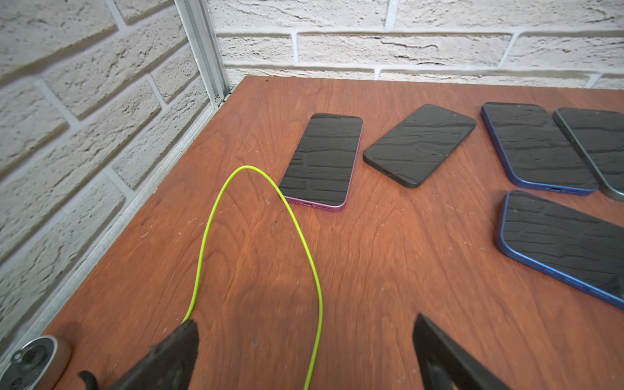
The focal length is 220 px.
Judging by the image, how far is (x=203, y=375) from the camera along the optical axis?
14.0 centimetres

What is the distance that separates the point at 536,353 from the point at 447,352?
0.412ft

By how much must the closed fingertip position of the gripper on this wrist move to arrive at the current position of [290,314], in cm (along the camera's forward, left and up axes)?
(6.4, 1.2, -2.7)

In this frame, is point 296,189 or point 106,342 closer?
point 106,342

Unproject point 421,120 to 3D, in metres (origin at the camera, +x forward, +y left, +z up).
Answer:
(0.295, -0.155, 0.102)

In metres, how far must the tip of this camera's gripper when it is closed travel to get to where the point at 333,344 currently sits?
0.067

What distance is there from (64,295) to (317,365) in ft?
0.911

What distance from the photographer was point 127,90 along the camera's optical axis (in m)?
0.278

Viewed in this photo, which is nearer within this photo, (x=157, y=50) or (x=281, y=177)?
(x=281, y=177)

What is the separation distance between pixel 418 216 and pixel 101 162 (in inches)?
14.01

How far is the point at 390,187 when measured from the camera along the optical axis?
0.760ft

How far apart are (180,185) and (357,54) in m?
0.365

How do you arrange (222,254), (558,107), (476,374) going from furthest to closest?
1. (558,107)
2. (222,254)
3. (476,374)

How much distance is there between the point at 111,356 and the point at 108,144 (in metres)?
0.224

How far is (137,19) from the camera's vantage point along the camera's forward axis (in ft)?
0.920

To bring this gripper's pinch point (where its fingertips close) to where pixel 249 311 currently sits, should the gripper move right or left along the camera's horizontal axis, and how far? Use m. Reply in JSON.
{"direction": "left", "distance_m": 0.043}

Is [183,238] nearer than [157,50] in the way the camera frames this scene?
Yes

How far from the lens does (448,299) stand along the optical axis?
0.160 meters

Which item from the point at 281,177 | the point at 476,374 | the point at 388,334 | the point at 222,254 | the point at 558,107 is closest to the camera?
the point at 476,374

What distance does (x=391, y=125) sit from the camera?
30.3cm

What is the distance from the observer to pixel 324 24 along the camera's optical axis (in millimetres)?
381

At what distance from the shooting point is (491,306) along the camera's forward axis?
0.155 metres

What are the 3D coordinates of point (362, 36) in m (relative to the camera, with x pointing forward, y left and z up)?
(0.381, -0.097, 0.269)

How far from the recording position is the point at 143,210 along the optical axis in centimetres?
23.3

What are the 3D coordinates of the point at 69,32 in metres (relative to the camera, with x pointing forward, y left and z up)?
(0.216, 0.234, 0.156)

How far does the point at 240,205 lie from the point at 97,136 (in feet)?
0.617

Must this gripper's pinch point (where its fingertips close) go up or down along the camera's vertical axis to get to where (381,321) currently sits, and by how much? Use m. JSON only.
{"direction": "down", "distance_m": 0.029}
